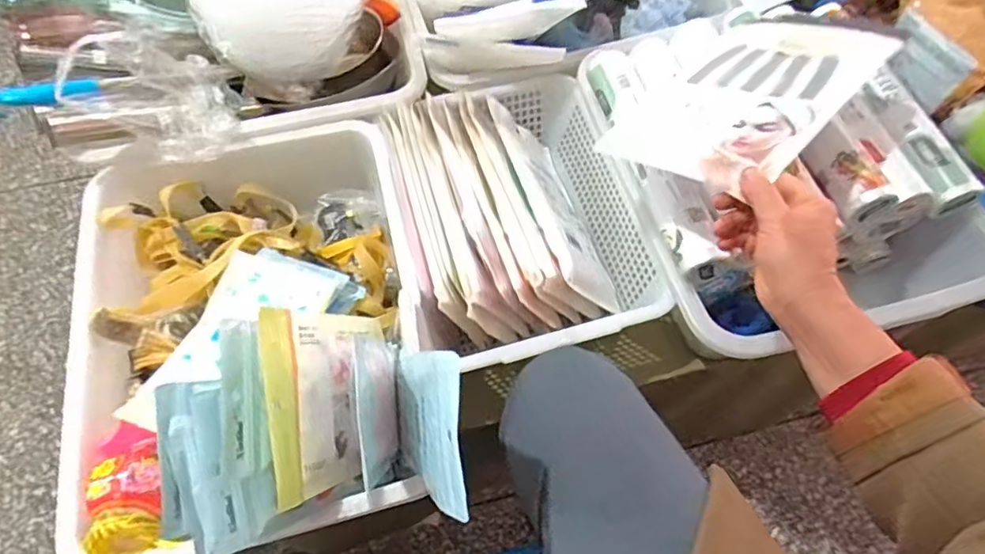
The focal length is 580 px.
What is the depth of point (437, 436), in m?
0.453
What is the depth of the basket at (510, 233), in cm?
71.1
